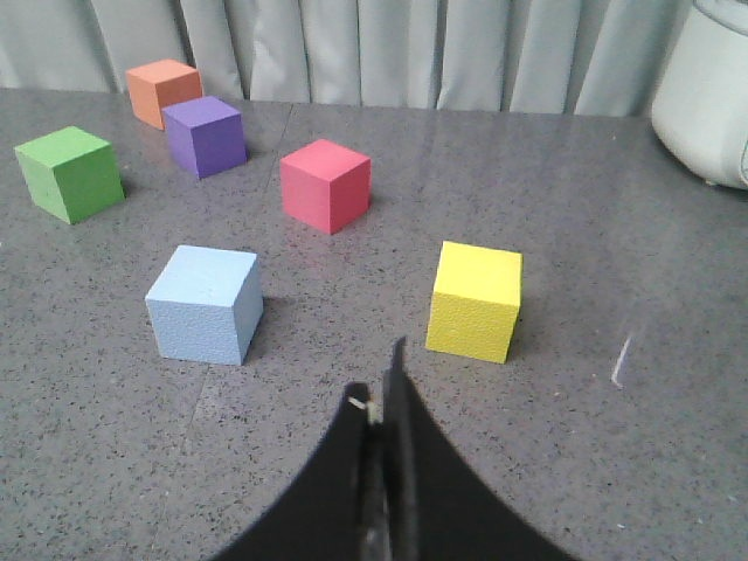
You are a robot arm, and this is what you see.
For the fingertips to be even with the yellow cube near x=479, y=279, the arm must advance 28.4 centimetres.
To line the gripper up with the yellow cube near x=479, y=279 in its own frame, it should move 7.3 centimetres right and 8.2 centimetres down.
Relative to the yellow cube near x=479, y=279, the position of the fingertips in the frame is lower.
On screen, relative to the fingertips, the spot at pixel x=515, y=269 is higher.
